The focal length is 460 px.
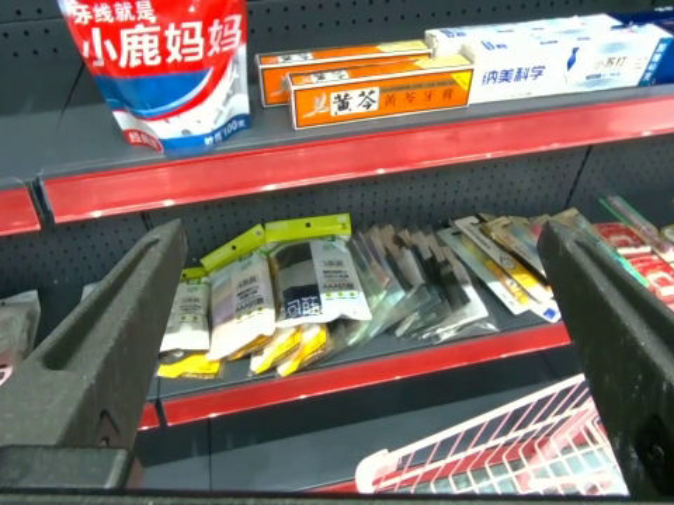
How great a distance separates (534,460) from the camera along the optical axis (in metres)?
0.964

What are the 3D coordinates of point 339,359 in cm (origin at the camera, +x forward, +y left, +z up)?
(71.2, -0.2, -16.4)

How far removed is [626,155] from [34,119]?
40.25 inches

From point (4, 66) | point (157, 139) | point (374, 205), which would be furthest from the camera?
point (374, 205)

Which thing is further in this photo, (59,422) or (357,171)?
(357,171)

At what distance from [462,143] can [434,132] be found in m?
0.032

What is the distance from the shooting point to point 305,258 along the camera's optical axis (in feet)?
2.429

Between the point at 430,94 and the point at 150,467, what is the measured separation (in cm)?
91.5

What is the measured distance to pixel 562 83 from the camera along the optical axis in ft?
1.599

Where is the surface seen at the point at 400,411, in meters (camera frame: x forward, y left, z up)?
(1.054, -0.142, -0.358)

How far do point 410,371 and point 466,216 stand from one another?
1.207ft

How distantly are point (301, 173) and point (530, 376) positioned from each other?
89.5cm

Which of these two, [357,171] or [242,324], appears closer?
[357,171]

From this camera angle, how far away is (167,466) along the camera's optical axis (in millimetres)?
963

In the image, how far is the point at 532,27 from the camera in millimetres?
500

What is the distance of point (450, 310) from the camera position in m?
0.756

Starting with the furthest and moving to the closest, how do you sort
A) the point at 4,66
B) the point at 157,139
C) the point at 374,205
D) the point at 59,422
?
the point at 374,205 → the point at 4,66 → the point at 157,139 → the point at 59,422

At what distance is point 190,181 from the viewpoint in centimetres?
42.3

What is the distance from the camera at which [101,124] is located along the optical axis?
18.53 inches

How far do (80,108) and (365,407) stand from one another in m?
0.831

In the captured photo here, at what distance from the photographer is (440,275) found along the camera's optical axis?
804mm

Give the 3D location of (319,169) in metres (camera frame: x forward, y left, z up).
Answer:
(0.442, 0.017, 0.080)

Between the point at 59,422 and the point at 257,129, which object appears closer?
the point at 59,422
